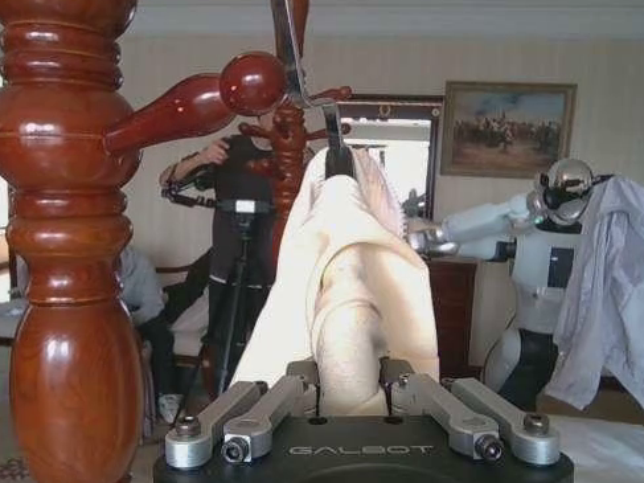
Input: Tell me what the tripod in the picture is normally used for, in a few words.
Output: Holding a camera or other device steady
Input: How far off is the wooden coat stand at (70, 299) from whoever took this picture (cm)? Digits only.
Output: 31.3
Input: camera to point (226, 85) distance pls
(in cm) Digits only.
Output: 24.8
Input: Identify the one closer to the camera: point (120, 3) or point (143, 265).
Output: point (120, 3)
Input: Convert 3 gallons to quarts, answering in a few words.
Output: 12 quarts
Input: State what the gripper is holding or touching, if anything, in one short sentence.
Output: The gripper is holding a cream-coloured piece of cloth or clothing on a hanger.
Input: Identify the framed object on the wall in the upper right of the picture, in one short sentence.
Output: It is a framed painting.
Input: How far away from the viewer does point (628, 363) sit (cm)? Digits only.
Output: 139.0
